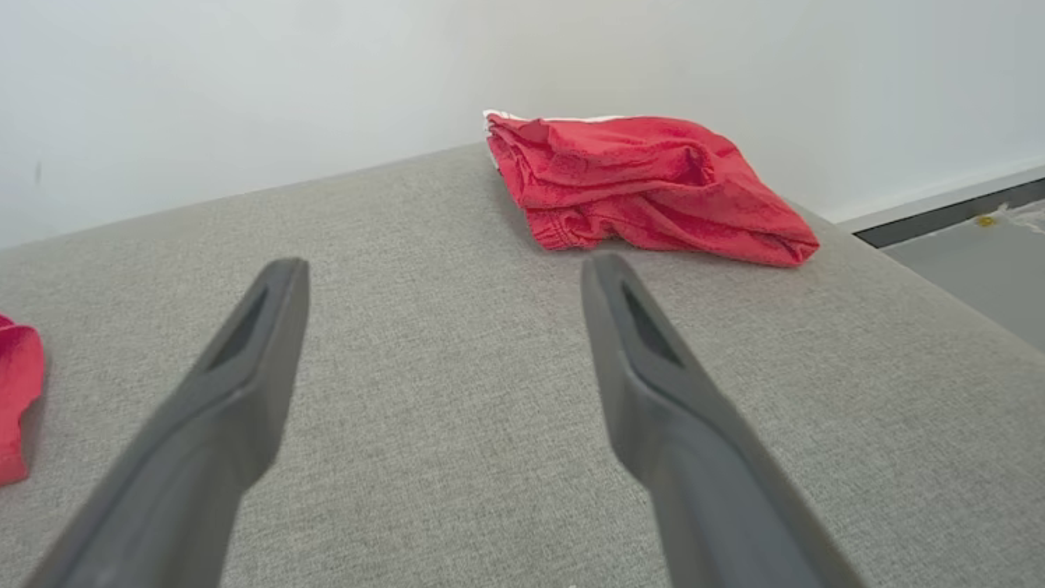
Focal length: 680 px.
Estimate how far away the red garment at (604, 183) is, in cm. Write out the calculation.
Physical span ≈ 13.9 cm
Edge pixels: (501, 176), (777, 196)
Span in the image = √((777 - 501)² + (196 - 176)²) = 277 px
Distance from the camera = focal length × physical span / span in the image = 680 × 13.9 / 277 = 34.1 cm
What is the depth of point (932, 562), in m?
0.205
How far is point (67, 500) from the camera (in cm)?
24.2
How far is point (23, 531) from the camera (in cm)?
23.4
